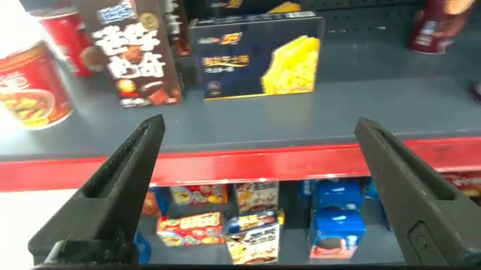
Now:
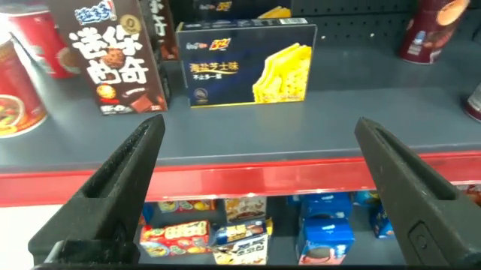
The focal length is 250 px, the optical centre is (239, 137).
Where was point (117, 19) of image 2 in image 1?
[138, 17]
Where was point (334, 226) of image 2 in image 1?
[344, 217]
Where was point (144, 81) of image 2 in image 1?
[161, 75]
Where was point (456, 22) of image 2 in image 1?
[469, 12]
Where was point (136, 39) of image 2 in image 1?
[154, 35]
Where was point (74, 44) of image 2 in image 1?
[97, 42]
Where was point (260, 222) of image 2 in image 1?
[272, 212]
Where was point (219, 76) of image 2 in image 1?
[231, 69]
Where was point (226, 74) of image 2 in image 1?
[238, 67]
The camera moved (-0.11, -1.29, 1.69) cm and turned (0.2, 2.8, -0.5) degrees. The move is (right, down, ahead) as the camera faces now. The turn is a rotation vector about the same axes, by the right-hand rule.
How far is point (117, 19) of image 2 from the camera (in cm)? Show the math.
Match in image 1: (138, 17)
Lens distortion: small
Corrected for the turn = (138, 17) rotated by (-0.2, -2.8, 0.5) degrees = (125, 15)
Shift in x = 125 − 117 = 8 px, too small to triangulate
Depth by eye ≈ 24.8 cm
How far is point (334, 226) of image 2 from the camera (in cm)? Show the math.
Match in image 1: (344, 217)
Lens distortion: small
Corrected for the turn = (344, 217) rotated by (-0.2, -2.8, 0.5) degrees = (329, 217)
Shift in y = 217 − 226 = -9 px, too small to triangulate
Depth by eye ≈ 49.8 cm
